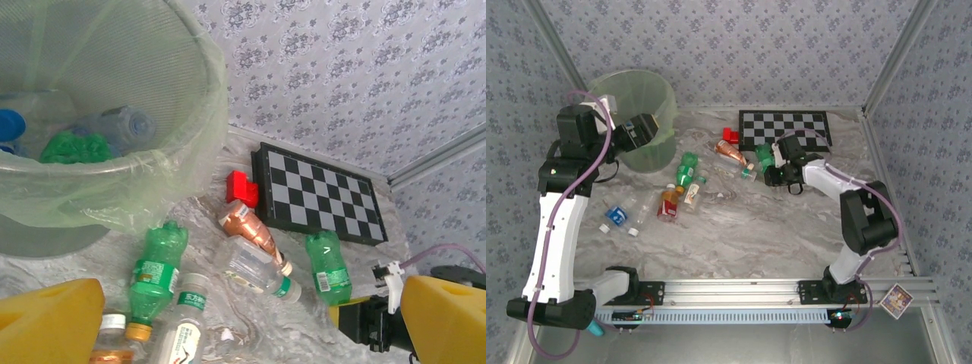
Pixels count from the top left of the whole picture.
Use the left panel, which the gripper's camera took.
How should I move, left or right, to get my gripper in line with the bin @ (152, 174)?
Left
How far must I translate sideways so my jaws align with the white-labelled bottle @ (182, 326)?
8.6 cm left
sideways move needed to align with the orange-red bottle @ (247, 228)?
0.5 cm left
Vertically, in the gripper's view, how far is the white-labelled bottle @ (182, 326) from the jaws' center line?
25.8 cm down
